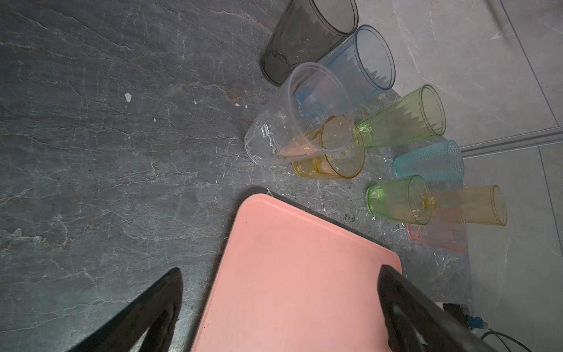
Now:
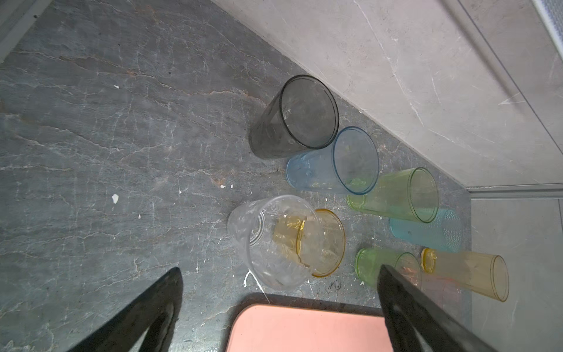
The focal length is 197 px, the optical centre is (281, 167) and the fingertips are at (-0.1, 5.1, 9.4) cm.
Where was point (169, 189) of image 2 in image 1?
[184, 97]
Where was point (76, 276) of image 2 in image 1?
[89, 170]
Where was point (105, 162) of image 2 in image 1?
[116, 59]
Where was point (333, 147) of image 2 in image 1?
[355, 39]
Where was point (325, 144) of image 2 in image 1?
[349, 32]
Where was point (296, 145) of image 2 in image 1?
[322, 25]
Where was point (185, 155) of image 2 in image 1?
[198, 68]
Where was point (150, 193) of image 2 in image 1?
[165, 98]
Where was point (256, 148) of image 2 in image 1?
[268, 72]
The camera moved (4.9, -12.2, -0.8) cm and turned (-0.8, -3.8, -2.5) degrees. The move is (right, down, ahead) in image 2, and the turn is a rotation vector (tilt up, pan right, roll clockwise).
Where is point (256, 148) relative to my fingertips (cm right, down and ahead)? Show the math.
In image 1: (268, 72)
Lens distortion: small
Corrected for the turn = (268, 72) rotated by (0.8, 3.8, 2.5) degrees = (285, 69)
Parallax in y = 69 − 148 = -79 px
Pixels from centre = 69 − 167 = -98 px
Depth = (focal length × move down − pixels from centre × move ahead) ÷ parallax = (197 × (-12.2) − (-98) × (-0.8)) ÷ (-79) = (-2403.4 − 78.4) ÷ (-79) = -2481.8 ÷ (-79) = 31.4 cm
Right of the camera ≈ -4.0 cm
Down from the camera ≈ -2.8 cm
From the fingertips = (right, down, depth) − fingertips = (-4.0, -2.8, 31.4) − (-0.1, 5.1, 9.4) = (-3.9, -7.9, 22.0) cm
Is that point where the fingertips would close? no
